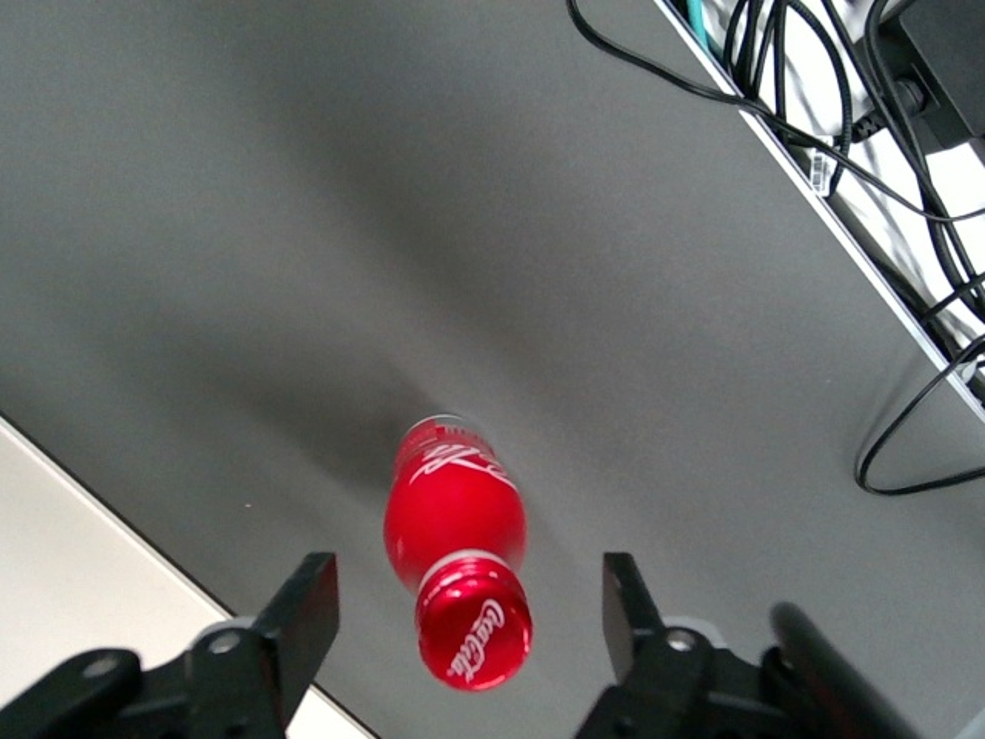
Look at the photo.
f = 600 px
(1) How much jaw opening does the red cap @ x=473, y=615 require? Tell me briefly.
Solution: A grasp on the red cap @ x=473, y=615 requires a jaw opening of about 1.0 in.
